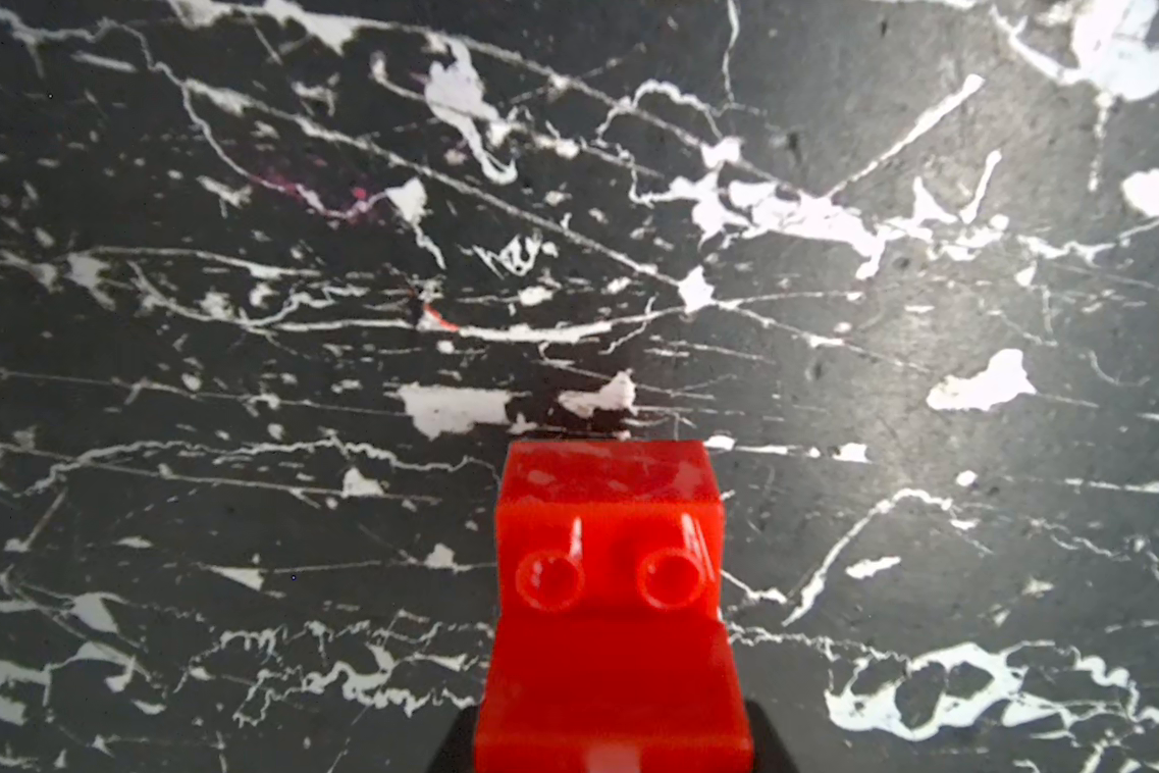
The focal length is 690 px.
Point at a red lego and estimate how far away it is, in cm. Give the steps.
Location: (611, 758)
Edge pixels: (482, 706), (743, 706)
Size in the image = 743 - 482 = 261 px
True size ≈ 2.9 cm
Distance = focal length · true size / size in the image = 690 · 2.9 / 261 = 7.7 cm
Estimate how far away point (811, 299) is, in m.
0.119
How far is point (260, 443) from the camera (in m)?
0.125
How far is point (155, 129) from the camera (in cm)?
10.8
